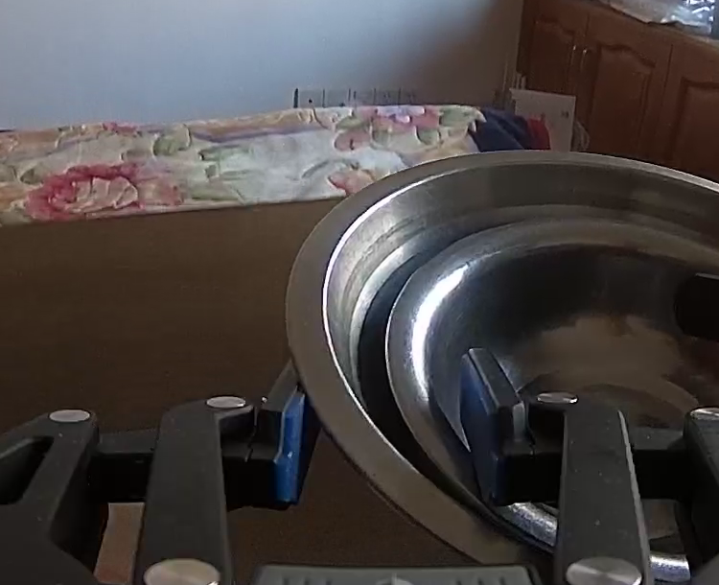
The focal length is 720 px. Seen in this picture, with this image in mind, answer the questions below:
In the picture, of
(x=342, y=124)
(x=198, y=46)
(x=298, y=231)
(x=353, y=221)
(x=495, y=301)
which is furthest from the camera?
(x=198, y=46)

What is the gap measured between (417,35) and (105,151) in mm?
1242

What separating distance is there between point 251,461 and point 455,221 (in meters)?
0.120

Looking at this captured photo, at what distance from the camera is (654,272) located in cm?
20.6

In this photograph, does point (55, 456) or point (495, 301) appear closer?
point (55, 456)

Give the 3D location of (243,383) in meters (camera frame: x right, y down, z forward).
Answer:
(-0.055, 0.043, 0.335)

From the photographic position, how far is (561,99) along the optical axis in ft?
6.583

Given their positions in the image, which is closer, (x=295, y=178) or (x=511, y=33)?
(x=295, y=178)

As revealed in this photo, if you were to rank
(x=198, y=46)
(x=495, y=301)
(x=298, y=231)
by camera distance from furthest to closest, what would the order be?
1. (x=198, y=46)
2. (x=298, y=231)
3. (x=495, y=301)

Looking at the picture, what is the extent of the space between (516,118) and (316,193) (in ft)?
1.766

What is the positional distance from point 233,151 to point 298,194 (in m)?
0.221

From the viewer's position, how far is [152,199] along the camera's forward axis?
43.33 inches

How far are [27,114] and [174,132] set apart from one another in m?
0.871

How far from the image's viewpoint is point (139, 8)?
1872 millimetres

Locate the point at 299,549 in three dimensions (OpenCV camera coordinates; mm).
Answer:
(-23, 96, 254)

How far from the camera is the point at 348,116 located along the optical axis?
144.8cm

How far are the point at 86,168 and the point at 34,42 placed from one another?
94.0cm

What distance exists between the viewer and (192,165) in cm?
123.2

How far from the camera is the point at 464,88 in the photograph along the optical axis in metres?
2.287

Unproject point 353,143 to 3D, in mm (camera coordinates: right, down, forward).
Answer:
(-13, -283, 1346)

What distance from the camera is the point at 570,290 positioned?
20.8 cm

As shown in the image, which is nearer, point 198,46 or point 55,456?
point 55,456

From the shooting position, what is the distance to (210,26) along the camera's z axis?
77.16 inches
